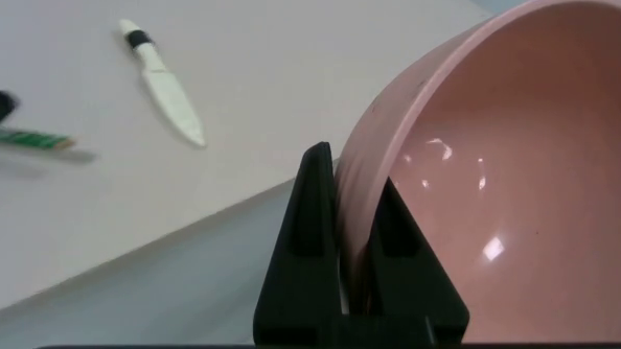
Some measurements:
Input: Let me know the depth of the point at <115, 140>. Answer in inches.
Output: 11.9 in.
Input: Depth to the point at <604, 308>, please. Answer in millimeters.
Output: 139 mm.
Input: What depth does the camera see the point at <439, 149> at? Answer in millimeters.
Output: 147 mm.
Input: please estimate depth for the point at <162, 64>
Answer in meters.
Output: 0.368 m.
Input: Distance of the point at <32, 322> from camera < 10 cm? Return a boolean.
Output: False
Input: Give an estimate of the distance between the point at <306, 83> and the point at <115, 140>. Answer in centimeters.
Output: 20.9 cm.
